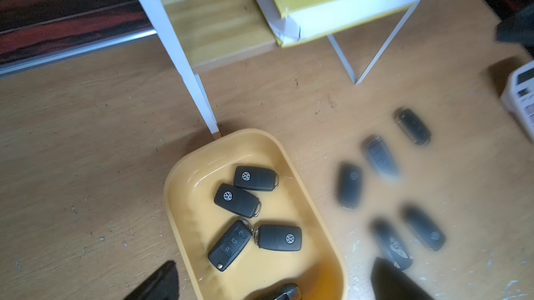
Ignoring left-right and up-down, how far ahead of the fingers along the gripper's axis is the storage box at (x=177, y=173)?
0.167 metres
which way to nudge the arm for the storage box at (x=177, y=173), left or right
left
